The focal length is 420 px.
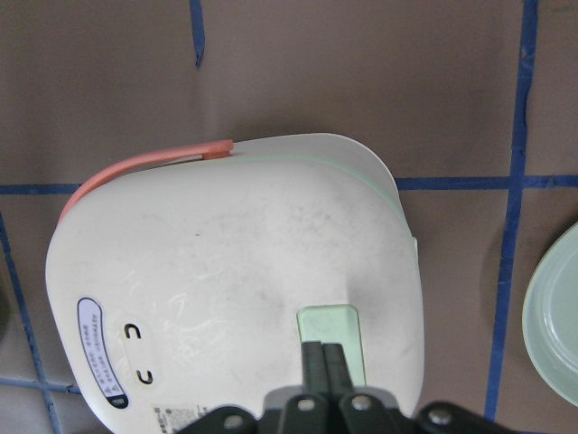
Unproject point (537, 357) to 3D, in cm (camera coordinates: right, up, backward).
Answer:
(19.5, -11.5, -33.4)

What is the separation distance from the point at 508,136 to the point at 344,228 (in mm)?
208

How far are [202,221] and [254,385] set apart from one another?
80 mm

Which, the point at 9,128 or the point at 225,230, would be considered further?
the point at 9,128

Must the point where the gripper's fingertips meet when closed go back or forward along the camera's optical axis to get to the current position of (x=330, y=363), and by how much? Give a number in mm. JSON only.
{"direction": "back", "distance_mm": 21}

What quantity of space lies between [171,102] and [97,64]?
72mm

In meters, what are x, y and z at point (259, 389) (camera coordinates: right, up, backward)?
(-0.016, -0.081, -0.193)

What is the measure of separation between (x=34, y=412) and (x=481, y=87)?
0.597 meters

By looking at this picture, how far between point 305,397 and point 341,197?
0.261 feet

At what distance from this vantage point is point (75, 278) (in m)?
0.195

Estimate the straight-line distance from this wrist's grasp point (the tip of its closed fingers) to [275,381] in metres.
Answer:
0.040

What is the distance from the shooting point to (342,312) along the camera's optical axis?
0.571ft

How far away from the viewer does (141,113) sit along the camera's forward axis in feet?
1.179

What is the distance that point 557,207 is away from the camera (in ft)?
1.039

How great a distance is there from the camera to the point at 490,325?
0.356m

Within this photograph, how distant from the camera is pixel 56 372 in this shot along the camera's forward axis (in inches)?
18.72

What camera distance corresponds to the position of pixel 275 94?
0.332 m

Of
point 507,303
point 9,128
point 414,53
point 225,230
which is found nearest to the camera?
point 225,230

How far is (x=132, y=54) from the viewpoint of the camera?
345 mm

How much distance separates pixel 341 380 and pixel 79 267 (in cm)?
13.4

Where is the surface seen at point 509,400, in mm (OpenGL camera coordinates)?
(194, -168, -374)

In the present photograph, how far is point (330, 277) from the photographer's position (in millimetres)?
171

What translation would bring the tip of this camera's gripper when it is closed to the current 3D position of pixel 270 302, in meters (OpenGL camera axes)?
(-0.021, 0.022, -0.018)

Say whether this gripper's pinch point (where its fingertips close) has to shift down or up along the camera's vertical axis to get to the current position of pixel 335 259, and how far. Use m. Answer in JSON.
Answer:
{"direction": "up", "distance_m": 0.042}

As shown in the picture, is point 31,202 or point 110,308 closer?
point 110,308

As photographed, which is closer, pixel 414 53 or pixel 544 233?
pixel 414 53

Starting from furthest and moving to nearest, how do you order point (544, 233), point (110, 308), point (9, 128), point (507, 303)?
point (9, 128) > point (507, 303) > point (544, 233) > point (110, 308)
